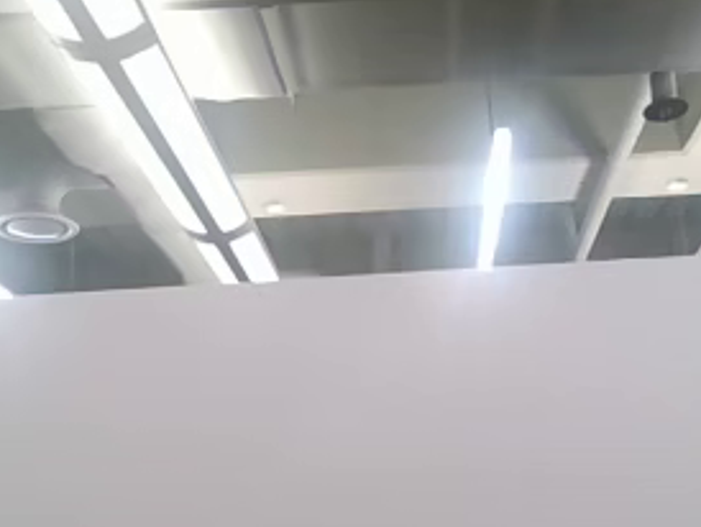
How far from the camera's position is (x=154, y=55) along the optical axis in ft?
7.606

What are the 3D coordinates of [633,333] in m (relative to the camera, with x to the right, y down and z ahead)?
(0.190, 0.048, 0.665)

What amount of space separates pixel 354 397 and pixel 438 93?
2.686 meters

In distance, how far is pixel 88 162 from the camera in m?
3.488

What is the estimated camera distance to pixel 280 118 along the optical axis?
3.327 meters

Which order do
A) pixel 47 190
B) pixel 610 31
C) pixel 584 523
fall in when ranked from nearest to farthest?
pixel 584 523 < pixel 610 31 < pixel 47 190

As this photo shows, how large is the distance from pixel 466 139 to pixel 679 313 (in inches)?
111.99

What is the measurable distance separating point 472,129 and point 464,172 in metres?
0.167

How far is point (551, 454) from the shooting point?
0.643 meters

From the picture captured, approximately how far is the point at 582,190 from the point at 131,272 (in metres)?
2.026

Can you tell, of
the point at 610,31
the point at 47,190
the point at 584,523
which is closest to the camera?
the point at 584,523

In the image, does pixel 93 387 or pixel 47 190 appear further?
pixel 47 190

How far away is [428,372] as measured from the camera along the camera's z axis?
66.9cm

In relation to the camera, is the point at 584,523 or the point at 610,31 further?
the point at 610,31

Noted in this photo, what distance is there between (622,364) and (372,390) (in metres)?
0.168

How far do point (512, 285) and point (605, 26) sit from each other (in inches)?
79.73

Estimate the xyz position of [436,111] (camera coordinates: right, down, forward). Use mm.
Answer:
(282, -491, 3332)

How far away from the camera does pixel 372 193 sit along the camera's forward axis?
3.617 m

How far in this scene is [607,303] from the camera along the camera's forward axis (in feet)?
2.213

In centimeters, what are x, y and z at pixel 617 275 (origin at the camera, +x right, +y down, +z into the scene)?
(18.3, 0.9, 68.1)

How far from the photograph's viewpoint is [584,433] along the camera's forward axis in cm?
64.5

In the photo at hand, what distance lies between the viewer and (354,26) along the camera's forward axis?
254.0 cm

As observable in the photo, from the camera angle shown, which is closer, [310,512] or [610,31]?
[310,512]
